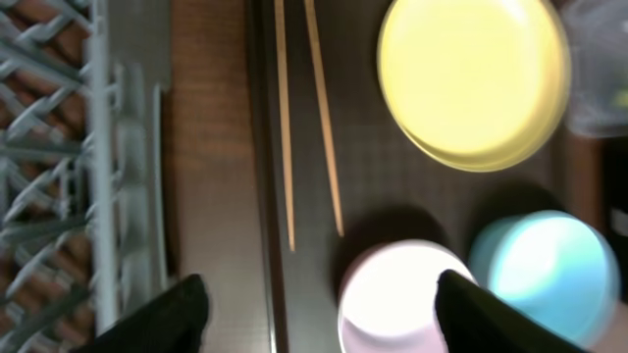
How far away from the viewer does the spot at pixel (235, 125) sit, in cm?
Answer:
Roughly 26.6 cm from the viewpoint.
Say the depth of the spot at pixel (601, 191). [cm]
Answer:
The depth is 32.7 cm.
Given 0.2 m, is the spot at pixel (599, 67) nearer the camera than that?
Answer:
No
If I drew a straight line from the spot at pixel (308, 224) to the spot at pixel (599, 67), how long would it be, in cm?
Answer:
Approximately 31.8 cm.
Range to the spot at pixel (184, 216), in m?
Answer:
Maybe 0.261 m.
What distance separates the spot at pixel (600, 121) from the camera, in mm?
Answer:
Its depth is about 316 mm.
